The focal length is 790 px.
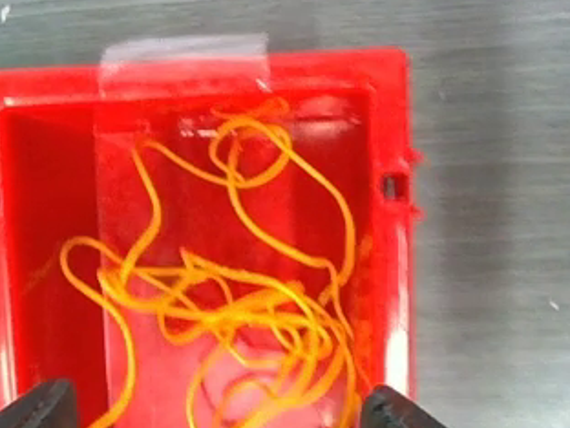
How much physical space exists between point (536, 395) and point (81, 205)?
0.574ft

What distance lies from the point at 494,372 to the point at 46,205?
0.166m

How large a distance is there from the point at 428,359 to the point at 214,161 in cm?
10.4

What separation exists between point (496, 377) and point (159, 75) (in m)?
0.161

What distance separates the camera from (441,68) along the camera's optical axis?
28.4cm

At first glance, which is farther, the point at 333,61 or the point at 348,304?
the point at 348,304

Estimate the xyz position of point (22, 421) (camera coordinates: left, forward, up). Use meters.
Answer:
(0.039, 0.113, -0.031)

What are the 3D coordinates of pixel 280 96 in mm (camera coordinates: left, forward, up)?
(2, 219, 31)

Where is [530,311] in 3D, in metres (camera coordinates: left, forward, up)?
(-0.086, 0.283, -0.035)

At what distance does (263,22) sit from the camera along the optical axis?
289 mm

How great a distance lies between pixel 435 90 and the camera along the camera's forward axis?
284mm

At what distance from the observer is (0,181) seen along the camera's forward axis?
8.51 inches

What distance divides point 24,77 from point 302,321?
12.4 cm

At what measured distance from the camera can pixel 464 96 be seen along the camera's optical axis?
0.283 m

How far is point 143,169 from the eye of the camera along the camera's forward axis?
288mm

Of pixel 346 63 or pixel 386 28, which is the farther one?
pixel 386 28

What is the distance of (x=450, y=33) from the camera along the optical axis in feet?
0.930

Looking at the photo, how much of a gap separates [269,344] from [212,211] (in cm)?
5.3

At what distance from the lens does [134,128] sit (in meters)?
0.280

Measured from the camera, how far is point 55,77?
0.214m

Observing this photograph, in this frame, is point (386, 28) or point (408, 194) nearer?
point (408, 194)
